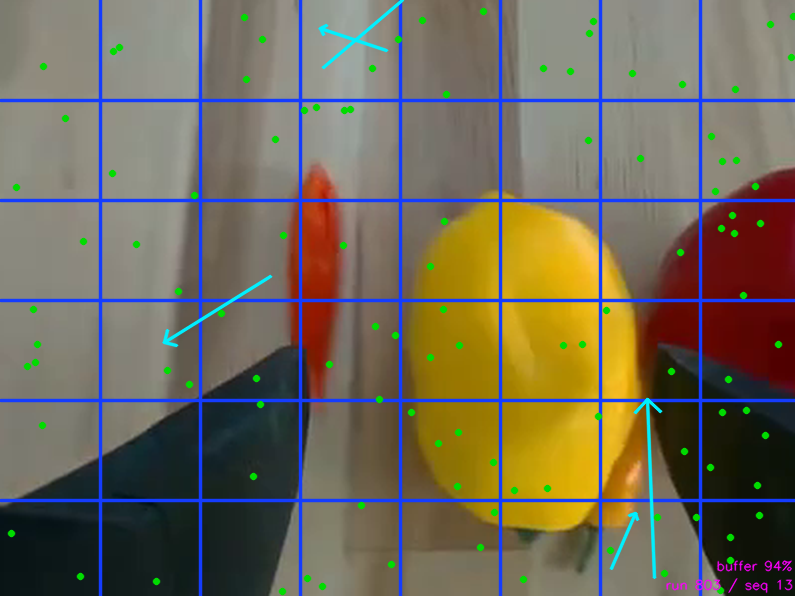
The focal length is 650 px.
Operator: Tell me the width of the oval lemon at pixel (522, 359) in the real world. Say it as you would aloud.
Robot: Four centimetres
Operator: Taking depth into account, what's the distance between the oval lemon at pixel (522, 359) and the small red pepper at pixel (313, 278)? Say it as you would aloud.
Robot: Six centimetres
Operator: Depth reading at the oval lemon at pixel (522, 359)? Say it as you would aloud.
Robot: Twelve centimetres
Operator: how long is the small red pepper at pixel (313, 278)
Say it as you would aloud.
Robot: Six centimetres
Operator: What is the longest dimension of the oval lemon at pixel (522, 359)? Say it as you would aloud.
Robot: Seven centimetres
